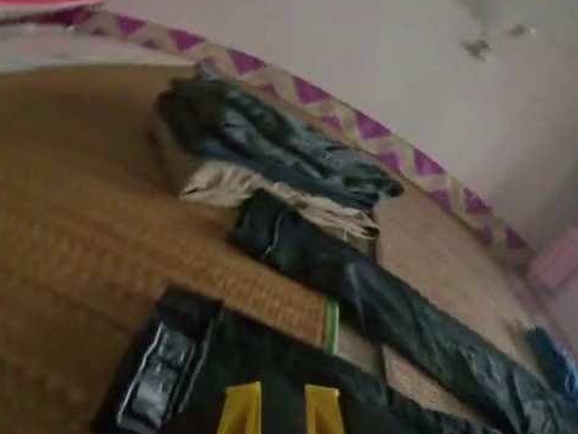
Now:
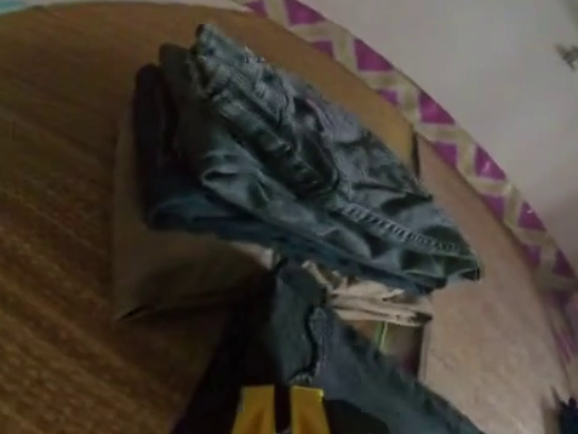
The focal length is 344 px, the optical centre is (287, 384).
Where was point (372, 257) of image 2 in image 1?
[323, 179]
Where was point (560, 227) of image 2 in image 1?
[504, 206]
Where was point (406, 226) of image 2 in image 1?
[340, 159]
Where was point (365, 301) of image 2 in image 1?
[325, 212]
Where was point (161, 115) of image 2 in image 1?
[184, 109]
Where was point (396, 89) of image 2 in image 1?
[336, 113]
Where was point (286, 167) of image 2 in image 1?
[262, 123]
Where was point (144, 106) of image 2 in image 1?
[169, 108]
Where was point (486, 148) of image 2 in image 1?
[422, 149]
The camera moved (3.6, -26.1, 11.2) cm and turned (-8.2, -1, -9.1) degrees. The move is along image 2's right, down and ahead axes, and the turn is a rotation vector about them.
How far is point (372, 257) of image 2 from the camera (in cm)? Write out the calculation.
Match in image 1: (323, 179)
Lens distortion: too large to triangulate
Estimated depth ≈ 34.7 cm
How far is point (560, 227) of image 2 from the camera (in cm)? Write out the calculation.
Match in image 1: (504, 206)
Lens distortion: too large to triangulate
Estimated depth ≈ 154.7 cm
